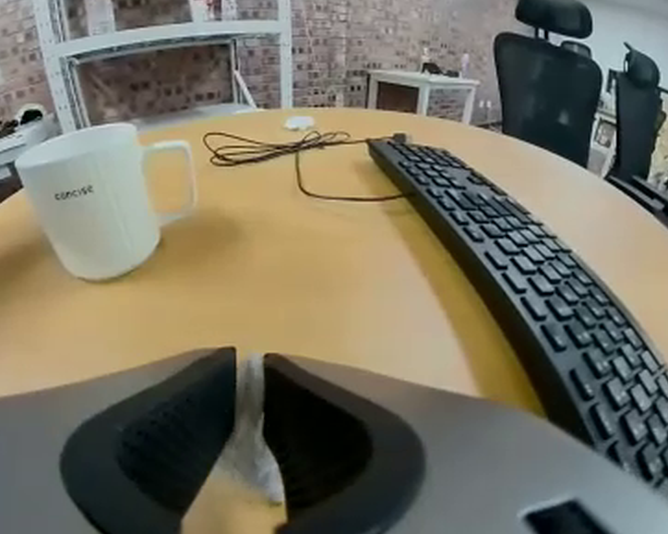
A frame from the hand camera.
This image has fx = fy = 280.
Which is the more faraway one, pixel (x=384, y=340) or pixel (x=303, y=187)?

Pixel (x=303, y=187).

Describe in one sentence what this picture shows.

A gripper with dark jaws reaches over a light wooden table with a white mug, a black keyboard and its cable on it, with office chairs and a brick-patterned wall behind.

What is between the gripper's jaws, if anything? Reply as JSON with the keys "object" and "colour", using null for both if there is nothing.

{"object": "soft, cloth-like item", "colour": "whitish grey"}

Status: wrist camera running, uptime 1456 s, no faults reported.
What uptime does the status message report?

The reported uptime is 1456 s.

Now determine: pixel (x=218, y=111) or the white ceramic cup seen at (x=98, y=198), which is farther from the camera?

Pixel (x=218, y=111) is further away.

